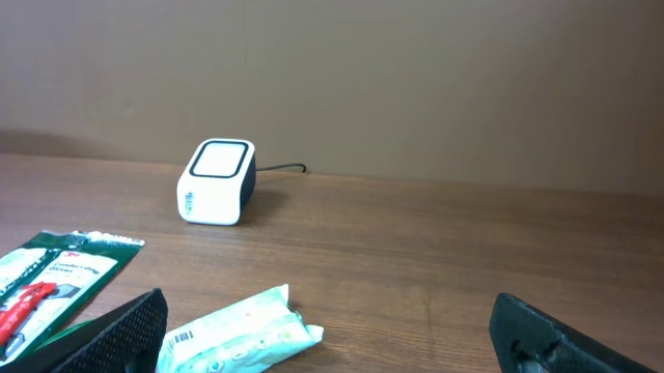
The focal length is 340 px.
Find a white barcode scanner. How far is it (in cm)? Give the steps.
Position in the image: (218, 179)
Edge pixels: (180, 178), (254, 184)
Span in pixels = sqrt((254 - 180)^2 + (184 - 178)^2) = 74 px
Physical span ≈ 10.0 cm
Distance = focal length * physical span / span in pixels = 340 * 10.0 / 74 = 45.9 cm
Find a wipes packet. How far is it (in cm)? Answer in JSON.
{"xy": [254, 333], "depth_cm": 26.6}
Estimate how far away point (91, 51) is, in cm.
59.4
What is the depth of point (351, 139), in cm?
60.7
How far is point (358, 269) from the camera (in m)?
0.388
